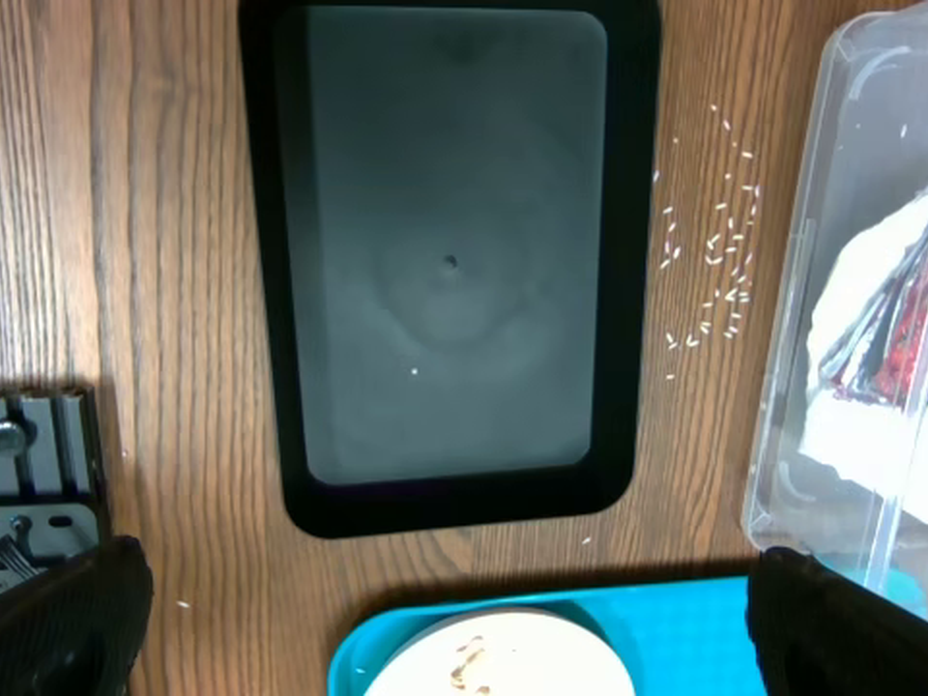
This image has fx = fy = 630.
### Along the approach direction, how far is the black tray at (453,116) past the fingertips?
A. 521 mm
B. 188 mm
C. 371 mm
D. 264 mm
D

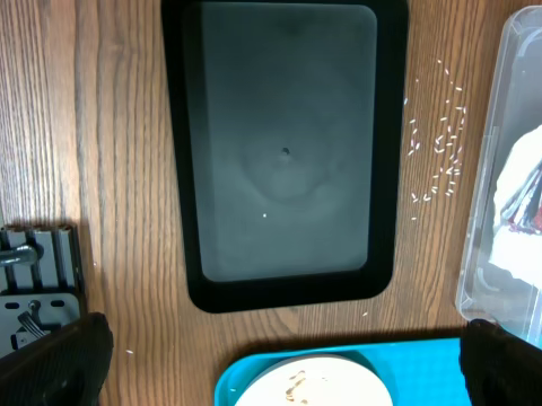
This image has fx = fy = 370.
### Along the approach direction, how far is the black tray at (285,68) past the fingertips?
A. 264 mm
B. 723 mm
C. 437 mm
A

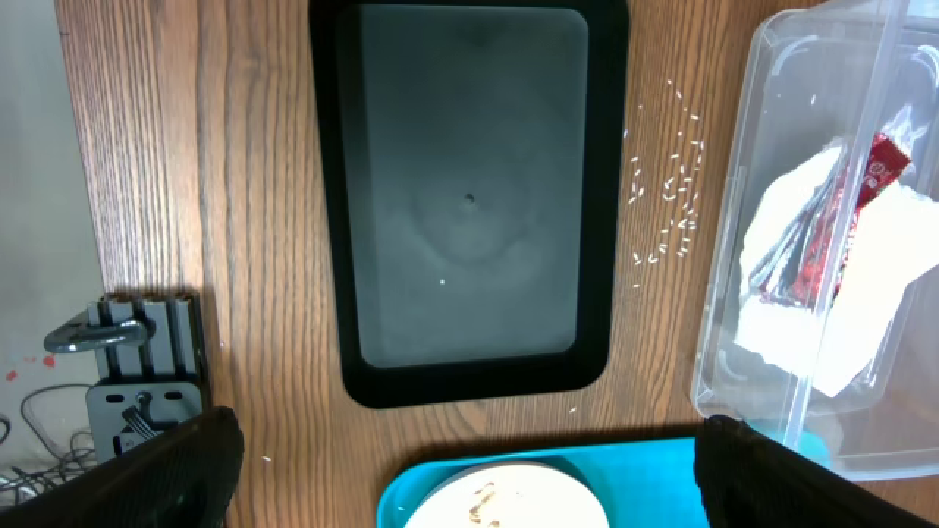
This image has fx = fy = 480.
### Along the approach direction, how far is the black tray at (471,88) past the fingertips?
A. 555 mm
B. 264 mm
B

